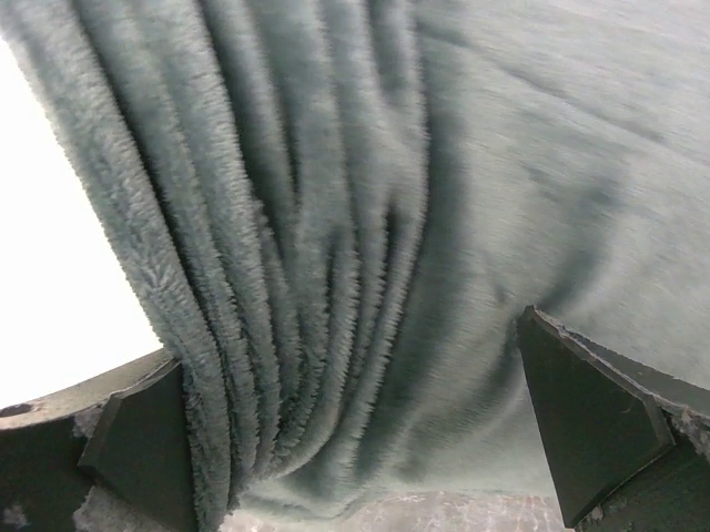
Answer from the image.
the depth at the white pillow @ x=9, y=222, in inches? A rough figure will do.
7 in.
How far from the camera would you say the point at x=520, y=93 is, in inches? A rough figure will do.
It's 6 in away.
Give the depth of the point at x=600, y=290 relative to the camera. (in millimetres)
About 154 mm.
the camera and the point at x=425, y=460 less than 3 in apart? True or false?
False.
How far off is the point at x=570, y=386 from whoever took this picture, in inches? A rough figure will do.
About 4 in from the camera.
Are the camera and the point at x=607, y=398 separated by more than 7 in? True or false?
False.
